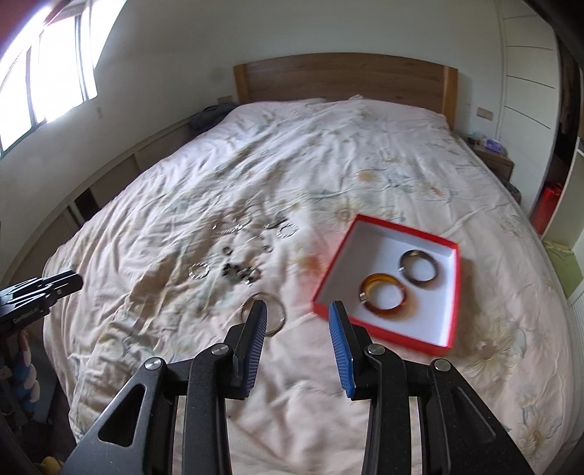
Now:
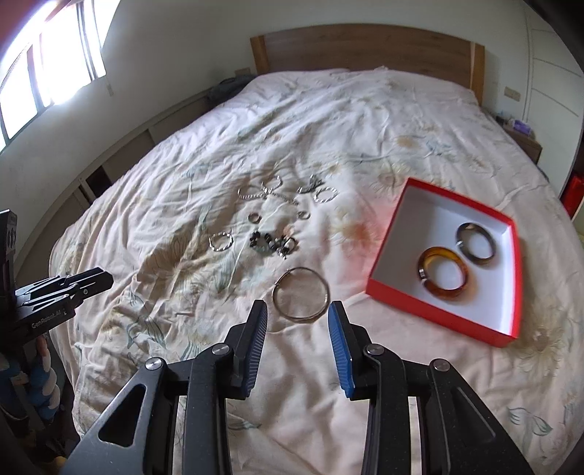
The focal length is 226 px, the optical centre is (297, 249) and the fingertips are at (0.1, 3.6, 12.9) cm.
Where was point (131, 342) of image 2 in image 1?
[126, 351]
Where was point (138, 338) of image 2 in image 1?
[131, 349]
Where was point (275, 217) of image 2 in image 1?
[243, 251]
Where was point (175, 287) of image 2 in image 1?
[162, 307]
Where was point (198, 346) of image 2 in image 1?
[181, 355]
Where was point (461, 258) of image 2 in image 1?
[402, 281]
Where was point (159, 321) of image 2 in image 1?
[149, 335]
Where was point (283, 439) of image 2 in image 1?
[248, 427]
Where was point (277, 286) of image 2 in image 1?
[243, 308]
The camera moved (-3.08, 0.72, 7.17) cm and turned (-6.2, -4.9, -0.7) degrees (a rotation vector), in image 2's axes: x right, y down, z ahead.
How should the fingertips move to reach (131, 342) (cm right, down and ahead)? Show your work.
In image 1: (126, 351)
Lens distortion: too large to triangulate
Depth by eye ≈ 22.8 cm
Right of the camera ≈ -22.9 cm
Down from the camera ≈ 12.8 cm
Offset = (right, down, depth) − fingertips = (-22.9, 12.8, 22.8) − (0.1, 3.6, 12.9) = (-23.0, 9.2, 9.9) cm
Would the fingertips close on that exact spot? no
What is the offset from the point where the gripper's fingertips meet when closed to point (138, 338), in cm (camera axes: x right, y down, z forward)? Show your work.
In image 1: (131, 349)
Lens distortion: too large to triangulate
Depth by eye ≈ 23.2 cm
Right of the camera ≈ -21.6 cm
Down from the camera ≈ 12.2 cm
Offset = (right, down, depth) − fingertips = (-21.6, 12.2, 23.2) − (0.1, 3.6, 12.9) = (-21.7, 8.6, 10.3) cm
Would the fingertips close on that exact spot? no
